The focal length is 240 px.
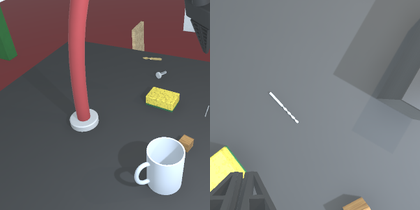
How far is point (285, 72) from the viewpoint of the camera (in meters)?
0.315

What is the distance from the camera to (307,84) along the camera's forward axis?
1.051 ft

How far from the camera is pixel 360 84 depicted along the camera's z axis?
33.0cm

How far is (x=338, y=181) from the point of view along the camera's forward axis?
332 millimetres

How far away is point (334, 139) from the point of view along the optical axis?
1.079ft

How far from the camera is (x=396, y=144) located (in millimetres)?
340

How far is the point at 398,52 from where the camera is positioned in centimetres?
33.4

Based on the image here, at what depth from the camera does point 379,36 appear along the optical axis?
33.0cm
